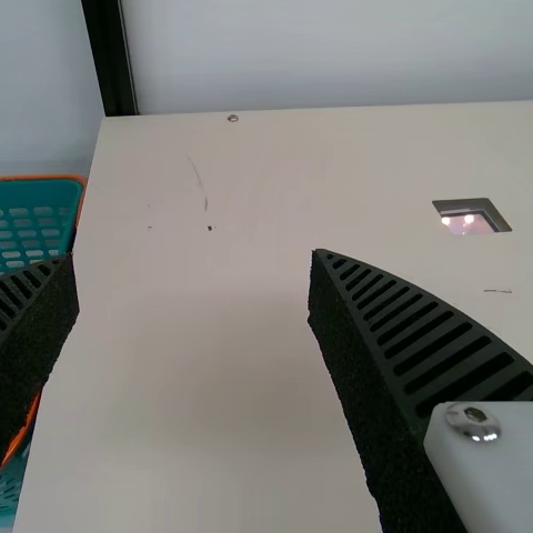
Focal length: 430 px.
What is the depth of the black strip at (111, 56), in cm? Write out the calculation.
True span ≈ 3.9 cm
Edge pixels: (95, 60), (126, 54)
Span in the image = sqrt((126 - 95)^2 + (60 - 54)^2) = 32 px
Distance from the camera = focal length * true span / span in the image = 430 * 3.9 / 32 = 52.4 cm
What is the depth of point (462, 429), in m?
0.066
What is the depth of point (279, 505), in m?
0.263
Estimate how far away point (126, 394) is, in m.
0.311
